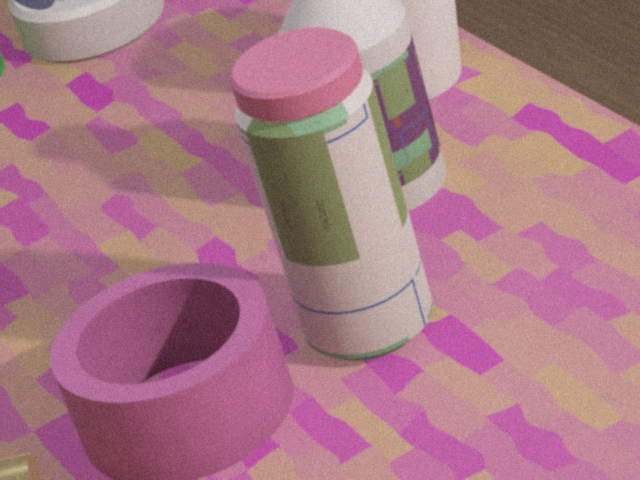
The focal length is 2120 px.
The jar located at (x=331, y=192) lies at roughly 35.9 inches from the camera.
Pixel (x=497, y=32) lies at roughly 112.5 inches from the camera.
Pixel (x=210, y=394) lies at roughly 35.7 inches from the camera.
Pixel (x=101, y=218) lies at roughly 44.5 inches from the camera.
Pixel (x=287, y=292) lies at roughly 40.5 inches from the camera.
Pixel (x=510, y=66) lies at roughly 45.4 inches from the camera.
